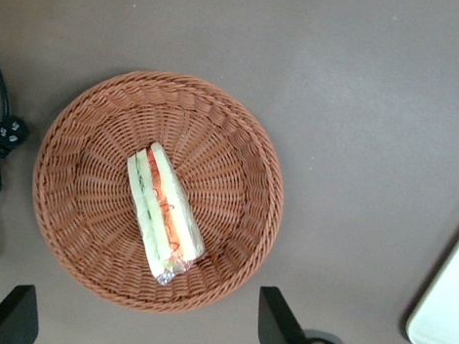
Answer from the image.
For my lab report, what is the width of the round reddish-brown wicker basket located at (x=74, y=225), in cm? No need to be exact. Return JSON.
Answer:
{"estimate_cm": 29}
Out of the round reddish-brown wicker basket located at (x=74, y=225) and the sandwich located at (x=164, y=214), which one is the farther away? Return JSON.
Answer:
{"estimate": "round reddish-brown wicker basket"}
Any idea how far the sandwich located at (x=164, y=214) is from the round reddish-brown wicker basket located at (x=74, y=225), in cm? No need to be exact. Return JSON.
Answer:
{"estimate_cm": 15}
